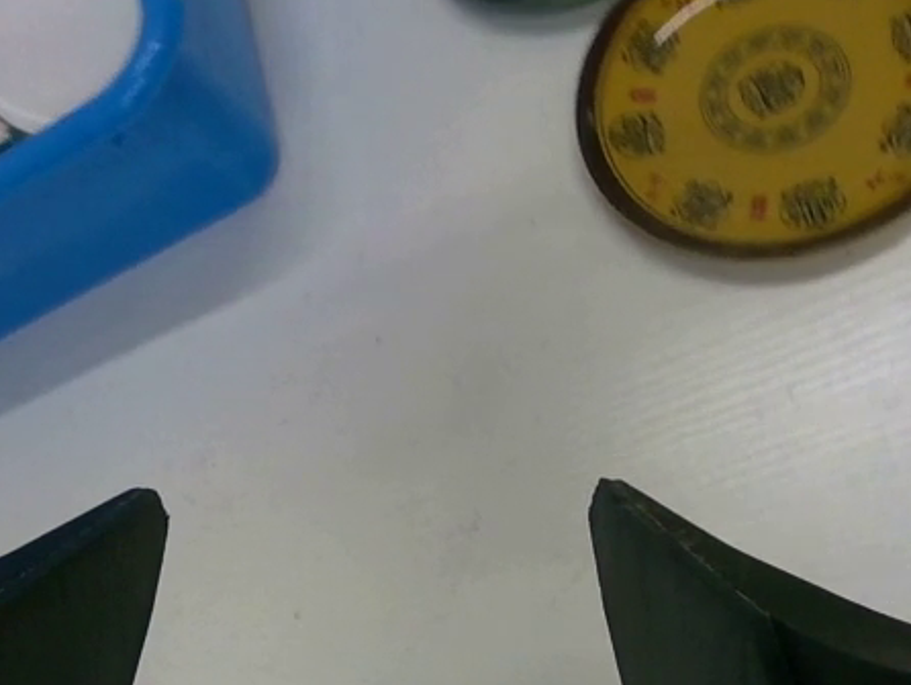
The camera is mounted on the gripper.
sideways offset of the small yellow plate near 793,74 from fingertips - right 16.0 cm
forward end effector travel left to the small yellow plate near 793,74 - 21.7 cm
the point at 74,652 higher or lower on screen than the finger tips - lower
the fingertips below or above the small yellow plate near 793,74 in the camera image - below
